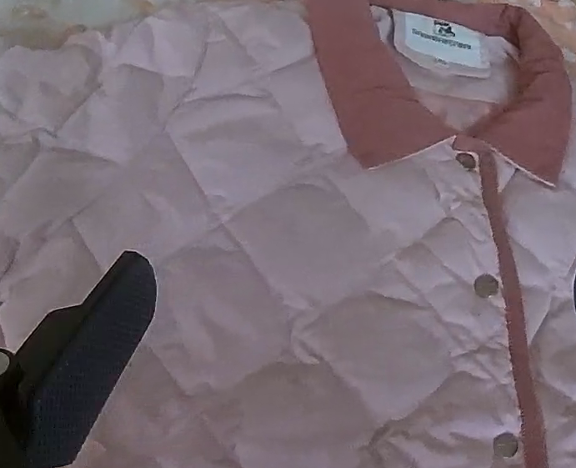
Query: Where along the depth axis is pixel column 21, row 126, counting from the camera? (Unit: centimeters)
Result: 27.2 centimeters
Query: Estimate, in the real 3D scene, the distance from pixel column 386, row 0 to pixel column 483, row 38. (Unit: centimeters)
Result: 9.4 centimeters
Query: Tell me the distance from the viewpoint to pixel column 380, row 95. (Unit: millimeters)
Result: 339 millimeters
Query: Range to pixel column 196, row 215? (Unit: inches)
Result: 11.1 inches
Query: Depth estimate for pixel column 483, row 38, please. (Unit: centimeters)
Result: 40.2 centimeters
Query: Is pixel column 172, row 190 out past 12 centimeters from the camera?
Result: yes
